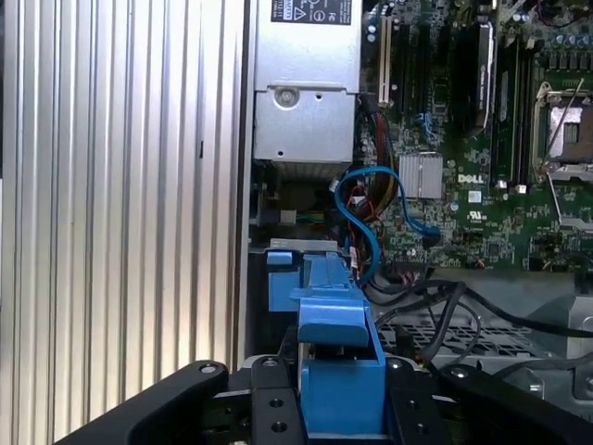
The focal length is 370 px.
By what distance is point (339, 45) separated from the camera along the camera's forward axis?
9.00 inches

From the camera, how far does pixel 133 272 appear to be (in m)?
0.40

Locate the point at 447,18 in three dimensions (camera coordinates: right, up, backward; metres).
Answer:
(0.154, 0.213, -0.369)

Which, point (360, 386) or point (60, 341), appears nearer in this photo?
point (360, 386)

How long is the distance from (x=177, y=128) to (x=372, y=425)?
36.5 centimetres

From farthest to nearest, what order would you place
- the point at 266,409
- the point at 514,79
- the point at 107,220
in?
the point at 107,220 → the point at 514,79 → the point at 266,409

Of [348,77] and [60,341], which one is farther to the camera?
[60,341]

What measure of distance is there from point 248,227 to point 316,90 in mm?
99

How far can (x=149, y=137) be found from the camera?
0.39m

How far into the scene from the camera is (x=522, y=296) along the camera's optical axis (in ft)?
1.29

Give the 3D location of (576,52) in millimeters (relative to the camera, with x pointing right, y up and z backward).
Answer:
(285, 178, -369)

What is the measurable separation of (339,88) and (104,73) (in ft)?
0.97

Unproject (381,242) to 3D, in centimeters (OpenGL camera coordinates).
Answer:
(8.8, -1.5, -37.9)

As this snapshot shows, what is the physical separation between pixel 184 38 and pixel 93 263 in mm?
264

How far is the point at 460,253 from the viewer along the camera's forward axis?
1.246 ft

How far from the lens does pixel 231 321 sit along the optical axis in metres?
0.40

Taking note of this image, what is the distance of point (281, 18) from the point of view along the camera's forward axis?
0.747 ft

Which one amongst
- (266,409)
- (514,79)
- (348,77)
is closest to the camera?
(266,409)

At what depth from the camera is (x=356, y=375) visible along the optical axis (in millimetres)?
107

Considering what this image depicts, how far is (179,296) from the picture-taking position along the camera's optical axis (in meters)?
0.40

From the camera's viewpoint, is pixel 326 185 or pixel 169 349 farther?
pixel 169 349

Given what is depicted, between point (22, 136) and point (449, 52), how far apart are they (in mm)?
463

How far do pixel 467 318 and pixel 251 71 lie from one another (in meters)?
0.33
